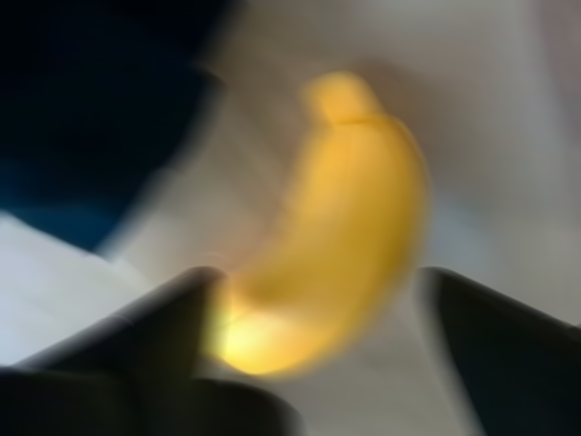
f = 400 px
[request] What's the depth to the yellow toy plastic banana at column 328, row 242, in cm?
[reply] Approx. 9.3 centimeters
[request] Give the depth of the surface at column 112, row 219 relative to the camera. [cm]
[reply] Approx. 9.7 centimeters
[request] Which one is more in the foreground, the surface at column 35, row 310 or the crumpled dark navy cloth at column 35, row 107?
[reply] The crumpled dark navy cloth at column 35, row 107
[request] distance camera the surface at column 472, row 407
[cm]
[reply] Approx. 8.6 centimeters
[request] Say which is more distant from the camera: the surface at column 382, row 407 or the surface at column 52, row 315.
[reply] The surface at column 382, row 407
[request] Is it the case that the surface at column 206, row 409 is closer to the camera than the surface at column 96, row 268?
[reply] Nope
